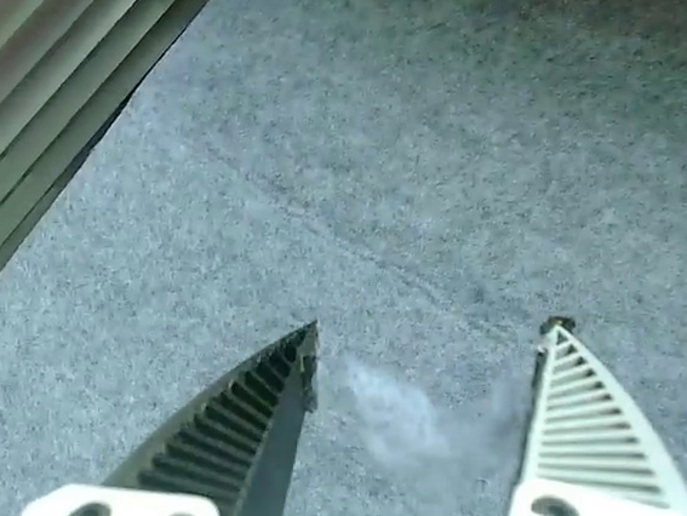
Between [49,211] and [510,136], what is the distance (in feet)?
0.96

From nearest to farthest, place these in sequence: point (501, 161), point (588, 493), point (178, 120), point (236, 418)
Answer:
point (588, 493)
point (236, 418)
point (501, 161)
point (178, 120)

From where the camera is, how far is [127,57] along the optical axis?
0.41 meters

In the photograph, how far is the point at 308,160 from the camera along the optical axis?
32.4cm

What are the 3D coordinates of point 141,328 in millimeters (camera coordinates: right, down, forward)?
(-118, 41, 317)

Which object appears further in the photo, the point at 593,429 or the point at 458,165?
the point at 458,165

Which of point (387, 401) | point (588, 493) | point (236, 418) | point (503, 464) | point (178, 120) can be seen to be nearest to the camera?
point (588, 493)

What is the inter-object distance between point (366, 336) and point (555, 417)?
19.2cm

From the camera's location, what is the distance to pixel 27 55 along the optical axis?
358mm

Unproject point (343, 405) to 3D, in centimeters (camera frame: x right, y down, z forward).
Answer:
(0.0, 7.5, 27.8)

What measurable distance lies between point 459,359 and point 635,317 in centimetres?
8.2

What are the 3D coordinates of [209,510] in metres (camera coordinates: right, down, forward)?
(-0.018, 0.034, 0.074)

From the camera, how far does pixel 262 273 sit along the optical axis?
309mm

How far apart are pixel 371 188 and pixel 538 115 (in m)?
0.10

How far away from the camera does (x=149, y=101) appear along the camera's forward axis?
36.6cm

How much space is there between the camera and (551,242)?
0.28m

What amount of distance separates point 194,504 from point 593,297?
23.6cm

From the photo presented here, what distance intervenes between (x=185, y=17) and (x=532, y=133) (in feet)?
0.88

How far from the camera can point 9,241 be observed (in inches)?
14.62

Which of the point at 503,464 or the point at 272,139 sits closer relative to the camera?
the point at 503,464

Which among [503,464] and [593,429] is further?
[503,464]

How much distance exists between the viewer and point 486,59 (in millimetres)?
315

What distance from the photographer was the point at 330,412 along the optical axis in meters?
0.28
